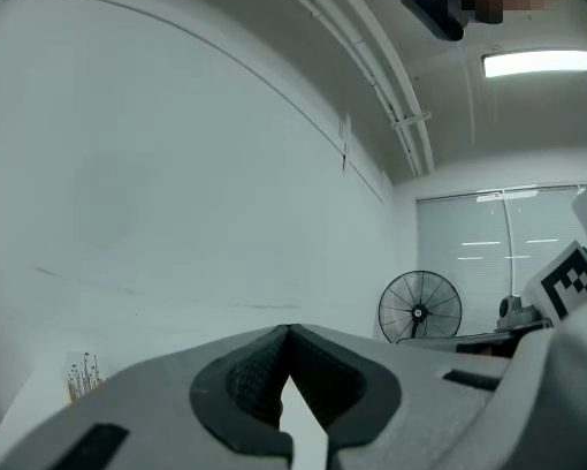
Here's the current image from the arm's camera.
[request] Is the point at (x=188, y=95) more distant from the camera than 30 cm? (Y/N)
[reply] Y
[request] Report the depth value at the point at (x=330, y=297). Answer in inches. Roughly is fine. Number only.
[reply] 42
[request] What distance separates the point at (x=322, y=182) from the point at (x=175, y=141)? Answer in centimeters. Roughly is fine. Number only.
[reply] 82
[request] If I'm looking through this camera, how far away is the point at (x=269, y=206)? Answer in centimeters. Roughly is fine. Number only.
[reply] 76
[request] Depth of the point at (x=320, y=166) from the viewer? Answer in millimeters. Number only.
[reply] 1063
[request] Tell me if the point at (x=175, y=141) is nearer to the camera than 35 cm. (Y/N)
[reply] N
